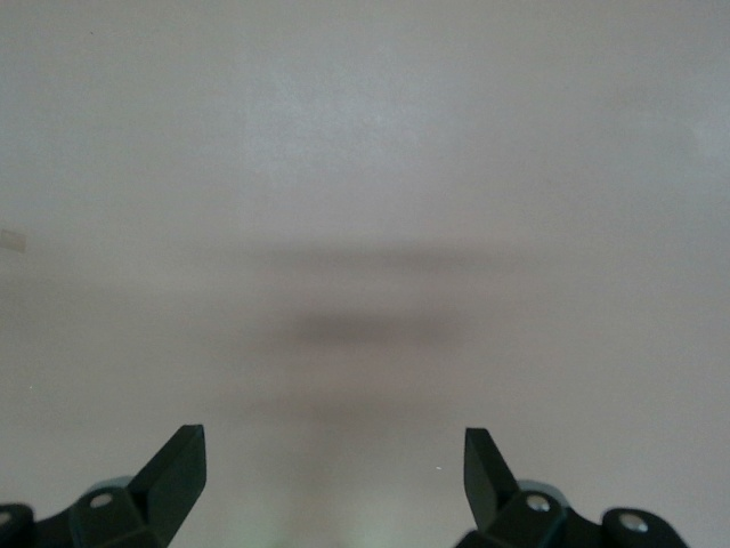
The camera sees the surface at (599, 303) at a depth of 22.5 inches.
The camera sees the surface at (122, 328) at a depth of 21.9 inches.
The camera sees the surface at (40, 341) at a depth of 21.9 inches.
The camera sees the surface at (540, 21) at a depth of 19.6 inches.
The camera sees the surface at (704, 280) at a depth of 22.5 inches.
The camera sees the surface at (120, 131) at a depth of 20.0 inches.
From where the picture was taken, the surface at (413, 190) is about 21.0 inches away.
